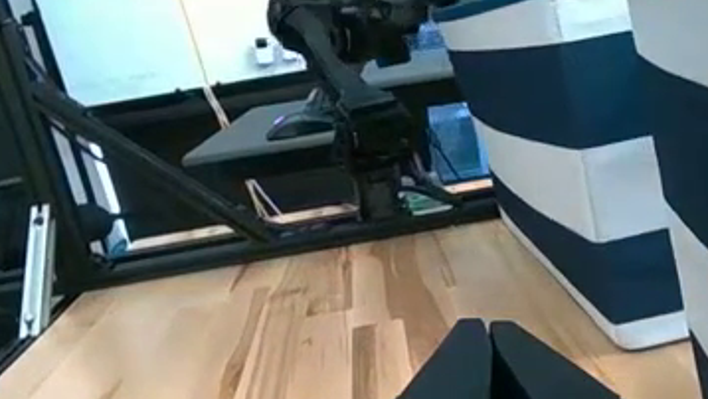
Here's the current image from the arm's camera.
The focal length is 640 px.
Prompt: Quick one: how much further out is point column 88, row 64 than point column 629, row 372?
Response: Around 298.7 cm deeper.

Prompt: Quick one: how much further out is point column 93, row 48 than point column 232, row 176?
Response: Around 217.1 cm deeper.

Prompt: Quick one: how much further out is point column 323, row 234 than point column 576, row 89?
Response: Around 40.2 cm deeper.

